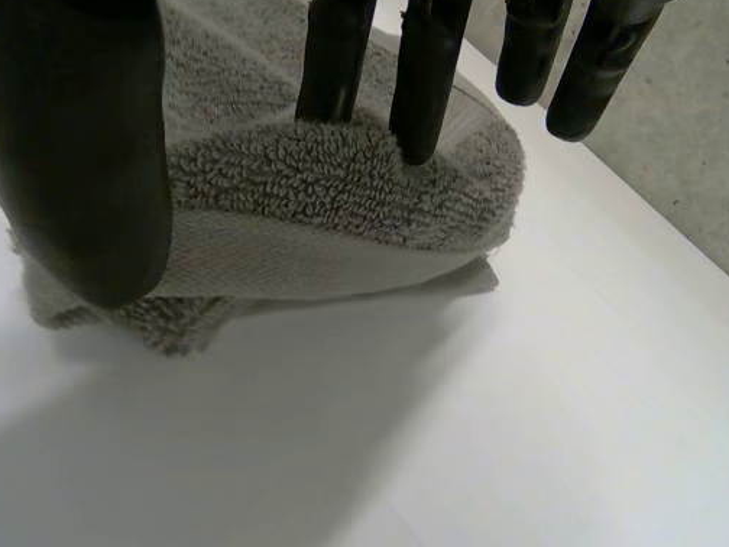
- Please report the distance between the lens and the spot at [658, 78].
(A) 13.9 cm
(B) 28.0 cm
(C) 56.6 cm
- C
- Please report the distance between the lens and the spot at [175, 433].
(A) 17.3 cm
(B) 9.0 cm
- A
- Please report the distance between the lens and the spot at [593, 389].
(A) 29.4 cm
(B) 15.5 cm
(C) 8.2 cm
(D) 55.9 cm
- A
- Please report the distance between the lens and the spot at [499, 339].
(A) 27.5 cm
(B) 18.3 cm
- A
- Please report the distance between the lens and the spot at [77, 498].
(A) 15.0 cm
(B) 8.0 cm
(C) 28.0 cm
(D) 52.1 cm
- A
